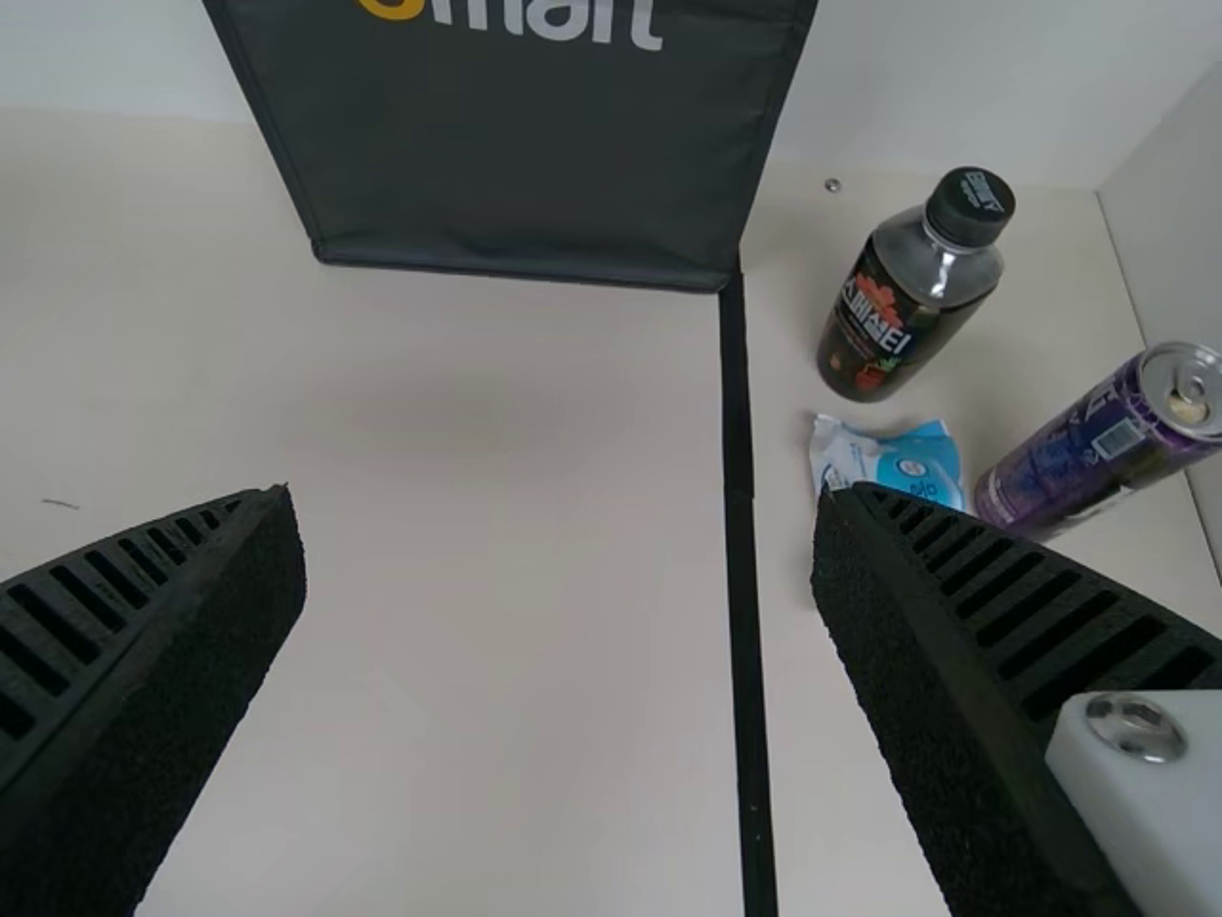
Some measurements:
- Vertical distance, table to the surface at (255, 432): 0.000 metres
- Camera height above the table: 0.431 metres
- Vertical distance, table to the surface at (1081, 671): 0.361 metres
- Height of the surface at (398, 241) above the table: 0.026 metres
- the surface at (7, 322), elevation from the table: 0.000 metres
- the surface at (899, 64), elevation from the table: 0.092 metres
